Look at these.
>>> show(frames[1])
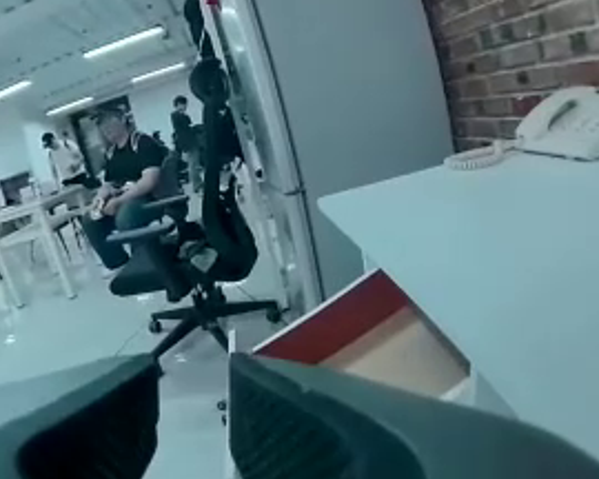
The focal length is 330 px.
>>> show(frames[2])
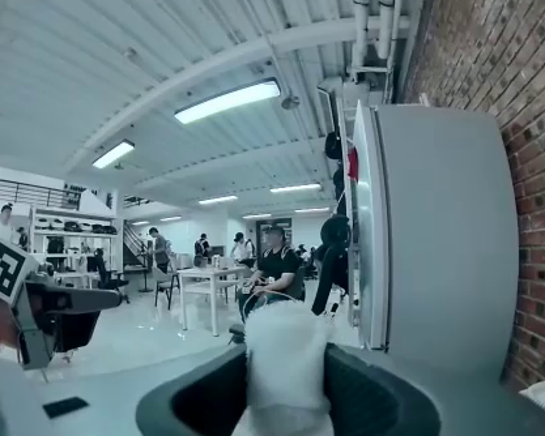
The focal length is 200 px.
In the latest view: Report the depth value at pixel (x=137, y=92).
about 1976 mm
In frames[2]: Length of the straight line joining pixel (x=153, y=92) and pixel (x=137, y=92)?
about 283 mm
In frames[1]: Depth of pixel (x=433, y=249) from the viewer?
about 343 mm
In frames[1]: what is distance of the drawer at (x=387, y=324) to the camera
about 625 mm
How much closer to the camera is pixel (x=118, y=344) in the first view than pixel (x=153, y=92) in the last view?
447 mm
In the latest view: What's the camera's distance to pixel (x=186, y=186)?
about 4143 mm
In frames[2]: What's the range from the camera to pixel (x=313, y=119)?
about 2739 mm
